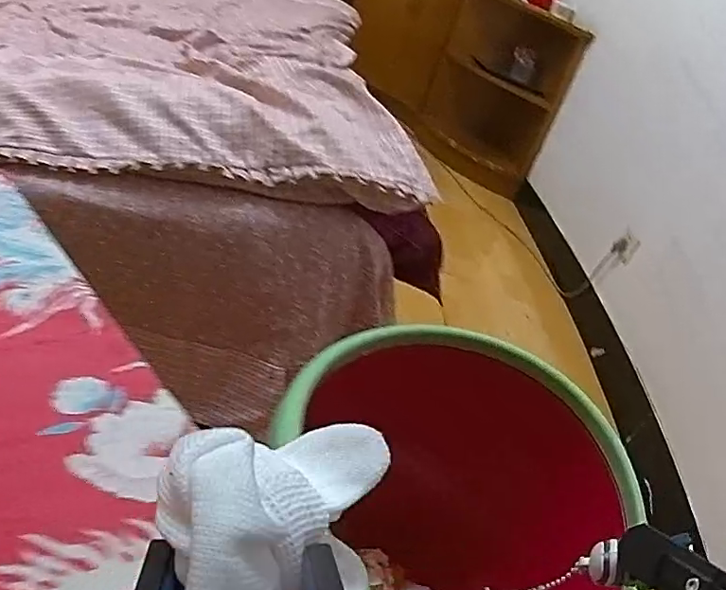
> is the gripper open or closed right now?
closed on something
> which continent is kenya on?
kenya is in africa.
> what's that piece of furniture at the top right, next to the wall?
it's a wooden cabinet with open shelves.
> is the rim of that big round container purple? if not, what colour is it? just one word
green
> Quick one: point (39, 456) or point (42, 173), which is farther out from the camera?
point (42, 173)
